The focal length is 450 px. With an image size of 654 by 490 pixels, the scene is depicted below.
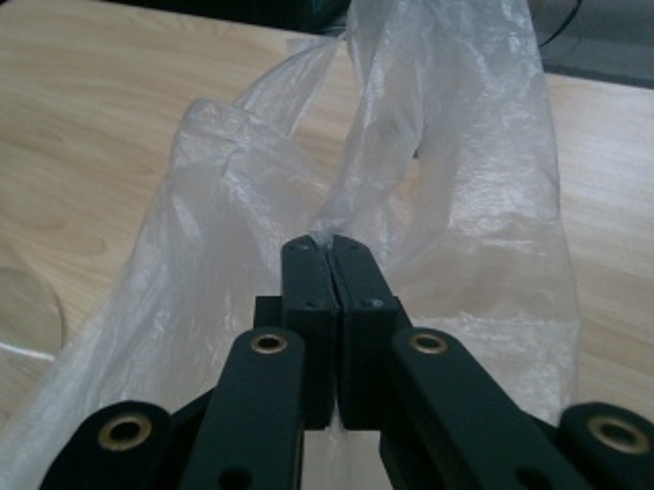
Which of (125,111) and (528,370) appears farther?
(125,111)

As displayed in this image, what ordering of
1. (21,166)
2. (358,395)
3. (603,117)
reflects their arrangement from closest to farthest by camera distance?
(358,395) < (603,117) < (21,166)

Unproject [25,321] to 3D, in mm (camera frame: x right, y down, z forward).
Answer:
(-164, 42, 227)

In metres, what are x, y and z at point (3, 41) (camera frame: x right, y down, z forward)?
(-0.347, -0.219, 0.442)

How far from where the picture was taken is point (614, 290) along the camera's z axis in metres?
0.211

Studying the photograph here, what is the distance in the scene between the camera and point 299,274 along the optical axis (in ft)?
0.294

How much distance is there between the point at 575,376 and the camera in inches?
7.30

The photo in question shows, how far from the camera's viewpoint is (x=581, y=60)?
1.368 meters

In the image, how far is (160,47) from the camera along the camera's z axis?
39.4 cm

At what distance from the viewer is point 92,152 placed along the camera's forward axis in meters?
0.310

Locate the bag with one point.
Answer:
(466, 154)

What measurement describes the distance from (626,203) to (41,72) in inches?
18.43

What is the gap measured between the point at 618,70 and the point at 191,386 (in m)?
1.538

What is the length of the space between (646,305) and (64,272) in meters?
0.294

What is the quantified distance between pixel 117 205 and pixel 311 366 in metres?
0.240

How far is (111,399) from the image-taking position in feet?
0.631

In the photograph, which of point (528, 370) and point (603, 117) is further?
point (603, 117)

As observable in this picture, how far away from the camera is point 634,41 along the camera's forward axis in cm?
139.4
